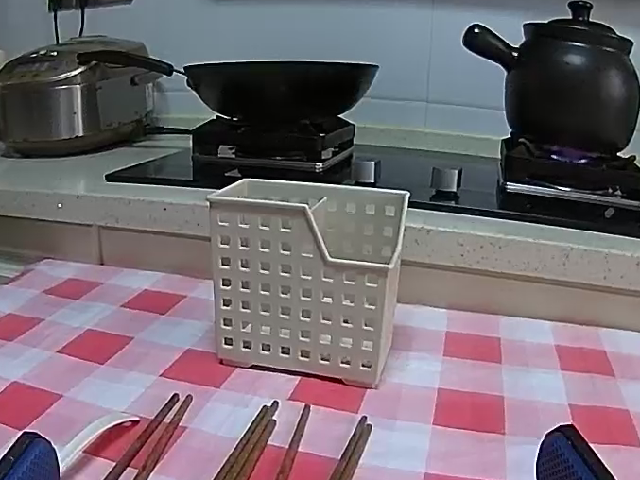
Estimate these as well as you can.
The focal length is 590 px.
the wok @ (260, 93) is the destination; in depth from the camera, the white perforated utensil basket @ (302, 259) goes farther
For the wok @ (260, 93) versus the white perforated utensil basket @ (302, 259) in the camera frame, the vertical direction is up.
